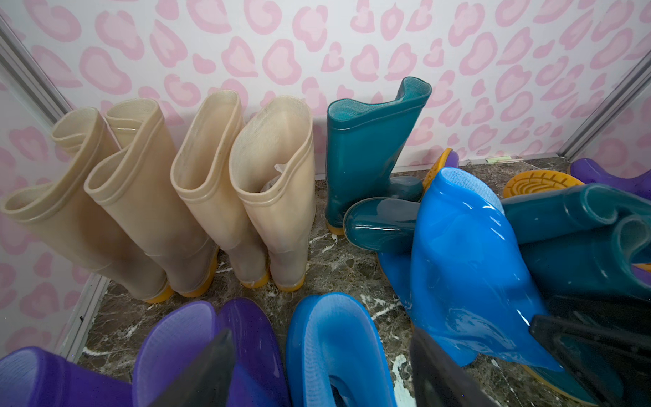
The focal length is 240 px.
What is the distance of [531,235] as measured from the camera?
22.8 cm

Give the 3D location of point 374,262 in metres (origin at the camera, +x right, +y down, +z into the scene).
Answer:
(0.095, 0.108, 0.470)

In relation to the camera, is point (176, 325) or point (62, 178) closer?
point (176, 325)

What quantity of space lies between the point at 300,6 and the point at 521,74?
489mm

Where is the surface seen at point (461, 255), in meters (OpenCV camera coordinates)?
(0.138, 0.050, 0.246)

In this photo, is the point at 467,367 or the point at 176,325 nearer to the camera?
the point at 176,325

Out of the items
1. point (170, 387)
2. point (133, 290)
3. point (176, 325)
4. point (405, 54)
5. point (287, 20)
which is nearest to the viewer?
point (170, 387)

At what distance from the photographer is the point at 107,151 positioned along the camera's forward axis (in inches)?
10.42

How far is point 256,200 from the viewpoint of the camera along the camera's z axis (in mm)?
214

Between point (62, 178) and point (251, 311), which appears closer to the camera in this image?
point (62, 178)

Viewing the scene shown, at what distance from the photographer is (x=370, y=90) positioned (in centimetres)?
50.1

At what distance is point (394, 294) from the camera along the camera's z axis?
1.419 feet

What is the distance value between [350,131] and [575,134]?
76.9 cm

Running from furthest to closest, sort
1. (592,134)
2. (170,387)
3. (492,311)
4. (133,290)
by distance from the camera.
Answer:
(592,134), (133,290), (492,311), (170,387)

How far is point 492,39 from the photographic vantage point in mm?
469

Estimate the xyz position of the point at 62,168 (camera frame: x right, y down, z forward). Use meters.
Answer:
(-0.485, -0.060, 0.430)

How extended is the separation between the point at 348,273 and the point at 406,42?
16.40 inches

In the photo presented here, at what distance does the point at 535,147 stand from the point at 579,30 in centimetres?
29.6

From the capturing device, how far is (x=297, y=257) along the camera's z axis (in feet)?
1.157

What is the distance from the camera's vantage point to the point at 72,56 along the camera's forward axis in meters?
0.376

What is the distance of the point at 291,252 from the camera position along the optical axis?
12.66 inches

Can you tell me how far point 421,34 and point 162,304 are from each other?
64.5 cm

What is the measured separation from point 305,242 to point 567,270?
0.275m
